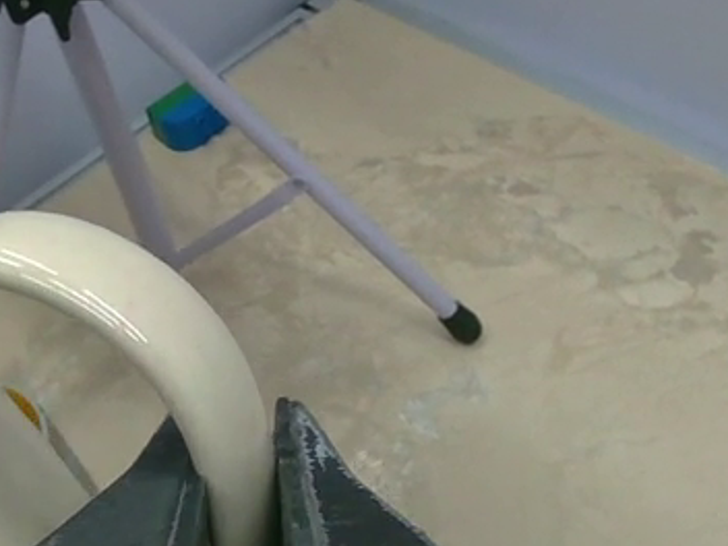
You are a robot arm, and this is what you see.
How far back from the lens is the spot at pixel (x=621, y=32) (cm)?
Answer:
68.7 centimetres
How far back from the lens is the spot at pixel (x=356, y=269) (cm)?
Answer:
62.5 centimetres
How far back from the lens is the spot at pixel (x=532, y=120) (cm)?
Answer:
70.4 centimetres
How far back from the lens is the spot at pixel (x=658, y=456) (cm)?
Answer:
52.2 centimetres
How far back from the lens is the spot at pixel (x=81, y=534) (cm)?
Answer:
8.5 centimetres
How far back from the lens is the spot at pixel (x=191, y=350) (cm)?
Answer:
10.6 centimetres
